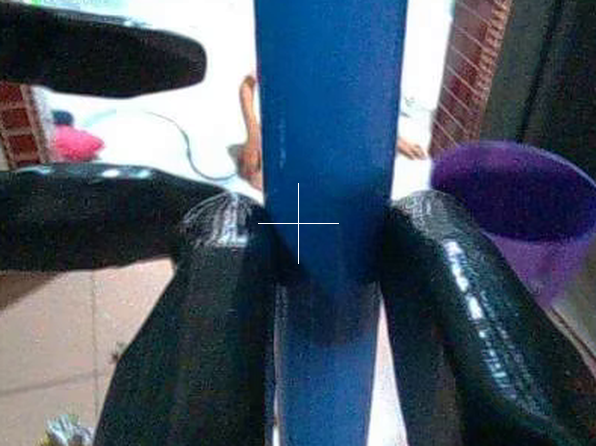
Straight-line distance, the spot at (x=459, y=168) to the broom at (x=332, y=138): 99cm.
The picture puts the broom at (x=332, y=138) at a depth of 8cm.
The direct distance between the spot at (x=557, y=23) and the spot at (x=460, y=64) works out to 20cm.
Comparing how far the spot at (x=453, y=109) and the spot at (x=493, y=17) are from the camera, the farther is the spot at (x=453, y=109).
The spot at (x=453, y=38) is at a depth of 127cm.
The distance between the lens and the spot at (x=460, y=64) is 126cm.
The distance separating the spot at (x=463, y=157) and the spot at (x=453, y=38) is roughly 38cm.
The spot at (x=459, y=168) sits 103cm from the camera.
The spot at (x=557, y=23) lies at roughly 112cm from the camera.
